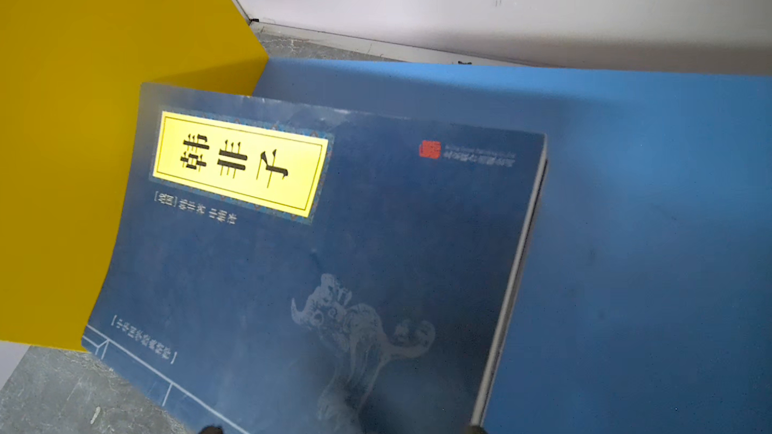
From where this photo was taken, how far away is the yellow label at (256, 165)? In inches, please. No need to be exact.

5 inches

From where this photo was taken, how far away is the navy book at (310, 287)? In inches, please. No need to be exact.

5 inches

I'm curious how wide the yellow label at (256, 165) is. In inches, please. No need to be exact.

1 inch

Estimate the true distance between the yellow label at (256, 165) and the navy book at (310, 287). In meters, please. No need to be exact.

0.05 meters

